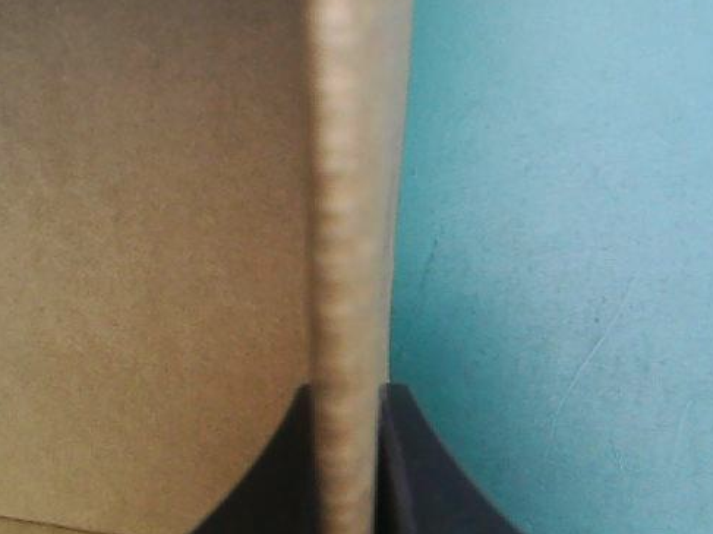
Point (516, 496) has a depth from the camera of 0.31m.
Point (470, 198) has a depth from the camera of 0.36m.
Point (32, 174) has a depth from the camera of 0.17m.
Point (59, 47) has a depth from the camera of 0.16m.
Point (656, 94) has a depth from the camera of 0.35m.
